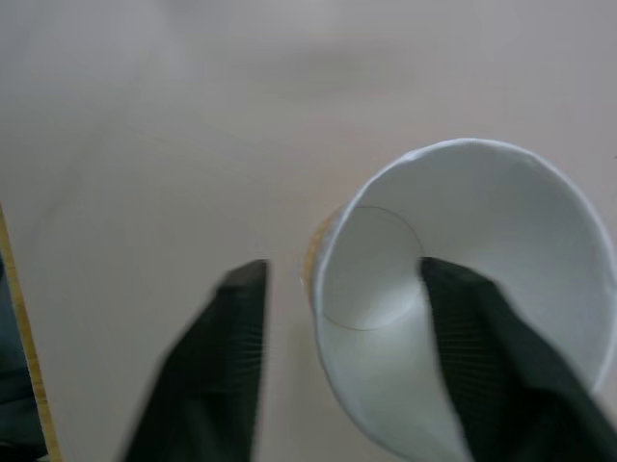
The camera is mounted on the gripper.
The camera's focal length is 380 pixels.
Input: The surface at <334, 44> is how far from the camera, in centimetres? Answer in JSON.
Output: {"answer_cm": 17.1}
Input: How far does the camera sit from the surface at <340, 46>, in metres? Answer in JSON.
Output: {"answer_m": 0.171}
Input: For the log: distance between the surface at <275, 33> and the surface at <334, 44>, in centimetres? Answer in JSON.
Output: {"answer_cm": 2.7}
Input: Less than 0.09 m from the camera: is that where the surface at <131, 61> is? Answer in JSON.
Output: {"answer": false}
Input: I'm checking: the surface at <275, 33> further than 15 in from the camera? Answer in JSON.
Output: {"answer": false}
